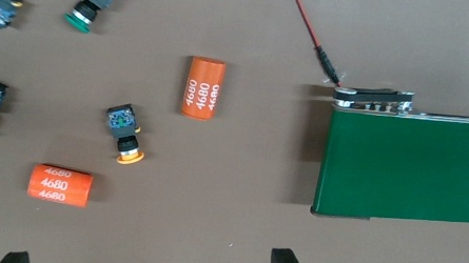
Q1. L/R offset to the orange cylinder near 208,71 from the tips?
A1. right 1.8 inches

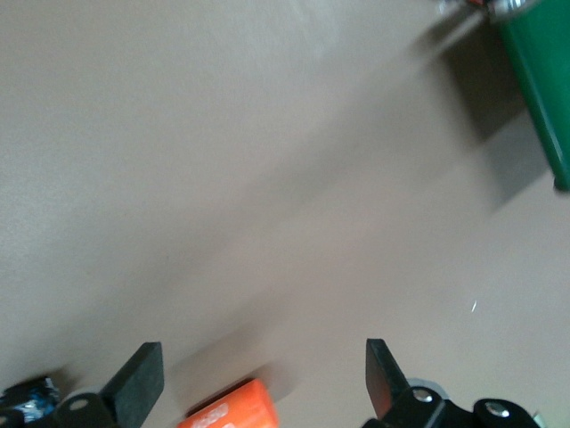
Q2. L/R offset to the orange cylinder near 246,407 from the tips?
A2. left 1.0 inches

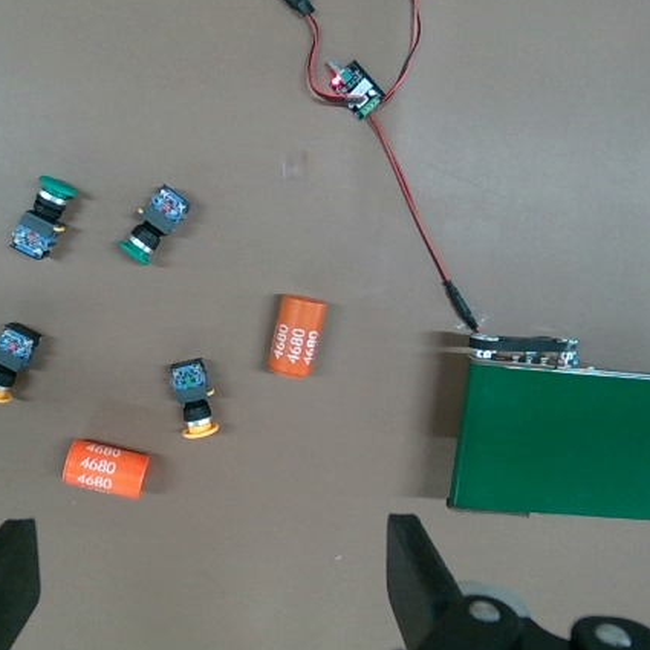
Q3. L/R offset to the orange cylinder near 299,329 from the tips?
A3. right 2.1 inches

